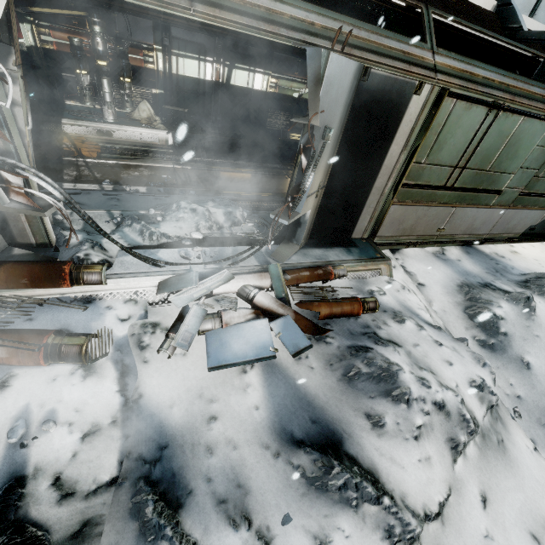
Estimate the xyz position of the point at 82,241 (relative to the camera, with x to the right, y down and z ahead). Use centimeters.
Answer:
(-255, -42, 365)

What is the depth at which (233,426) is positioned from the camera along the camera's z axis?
9.11ft

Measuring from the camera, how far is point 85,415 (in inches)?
97.4

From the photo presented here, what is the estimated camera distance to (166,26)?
864 cm

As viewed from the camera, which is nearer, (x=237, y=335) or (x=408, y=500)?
(x=408, y=500)

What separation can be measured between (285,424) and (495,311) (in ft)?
14.6

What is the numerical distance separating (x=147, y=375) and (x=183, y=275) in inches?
52.2

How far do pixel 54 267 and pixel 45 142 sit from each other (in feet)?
20.5

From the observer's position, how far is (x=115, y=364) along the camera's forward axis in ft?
9.66

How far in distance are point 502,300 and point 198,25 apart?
1064 centimetres

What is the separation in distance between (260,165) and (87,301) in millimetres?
7415

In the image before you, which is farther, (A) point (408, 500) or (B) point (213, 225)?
(B) point (213, 225)

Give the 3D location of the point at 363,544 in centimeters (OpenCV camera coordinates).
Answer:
(72, 216, 217)

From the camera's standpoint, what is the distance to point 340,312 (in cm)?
389

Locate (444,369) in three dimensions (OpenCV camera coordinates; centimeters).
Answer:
(214, 121, 340)

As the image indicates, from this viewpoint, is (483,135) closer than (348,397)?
No

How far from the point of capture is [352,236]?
5.54 m

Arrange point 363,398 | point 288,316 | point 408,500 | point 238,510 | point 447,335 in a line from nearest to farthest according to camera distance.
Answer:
1. point 238,510
2. point 408,500
3. point 363,398
4. point 288,316
5. point 447,335

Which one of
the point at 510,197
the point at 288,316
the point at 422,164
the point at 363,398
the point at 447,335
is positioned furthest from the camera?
the point at 510,197

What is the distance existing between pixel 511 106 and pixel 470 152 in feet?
2.68

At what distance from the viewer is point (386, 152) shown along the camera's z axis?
177 inches

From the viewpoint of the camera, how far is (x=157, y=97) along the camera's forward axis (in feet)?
31.8

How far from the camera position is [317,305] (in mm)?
3840
